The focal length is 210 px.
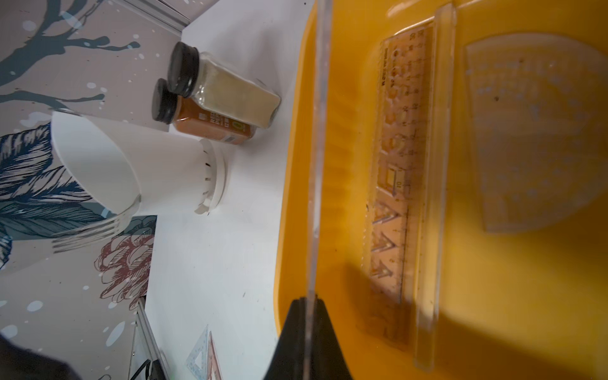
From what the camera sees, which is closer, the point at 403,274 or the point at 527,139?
the point at 527,139

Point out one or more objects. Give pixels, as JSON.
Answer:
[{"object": "clear stencil ruler", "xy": [313, 164]}]

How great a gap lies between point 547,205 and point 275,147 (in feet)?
0.72

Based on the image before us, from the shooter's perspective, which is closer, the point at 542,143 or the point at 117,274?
the point at 542,143

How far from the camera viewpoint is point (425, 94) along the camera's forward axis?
144mm

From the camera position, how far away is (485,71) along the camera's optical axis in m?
0.12

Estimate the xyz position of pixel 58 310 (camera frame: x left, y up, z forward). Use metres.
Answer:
(0.574, -0.265, 0.497)

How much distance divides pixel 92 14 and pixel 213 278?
580mm

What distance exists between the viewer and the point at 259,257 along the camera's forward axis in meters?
0.26

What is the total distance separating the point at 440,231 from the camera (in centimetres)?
13.5

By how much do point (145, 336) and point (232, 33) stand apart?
2.243 ft

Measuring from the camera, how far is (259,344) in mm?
250

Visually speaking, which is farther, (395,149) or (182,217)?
(182,217)

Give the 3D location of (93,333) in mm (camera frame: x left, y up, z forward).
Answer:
(544, -349, 549)

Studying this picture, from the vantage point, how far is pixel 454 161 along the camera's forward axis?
0.13 metres

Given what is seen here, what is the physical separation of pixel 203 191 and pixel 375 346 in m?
0.27

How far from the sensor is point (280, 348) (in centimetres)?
6.6

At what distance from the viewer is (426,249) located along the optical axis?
140mm
